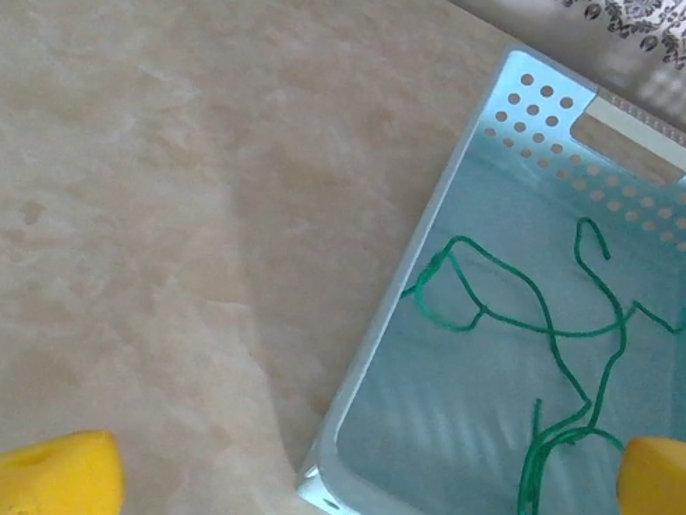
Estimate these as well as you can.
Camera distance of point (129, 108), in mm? 328 millimeters.
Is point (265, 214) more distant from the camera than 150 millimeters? Yes.
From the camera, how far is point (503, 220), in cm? 37 centimeters.
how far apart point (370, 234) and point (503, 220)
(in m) 0.10 meters.
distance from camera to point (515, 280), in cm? 34 centimeters.
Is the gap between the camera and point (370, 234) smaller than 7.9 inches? No.
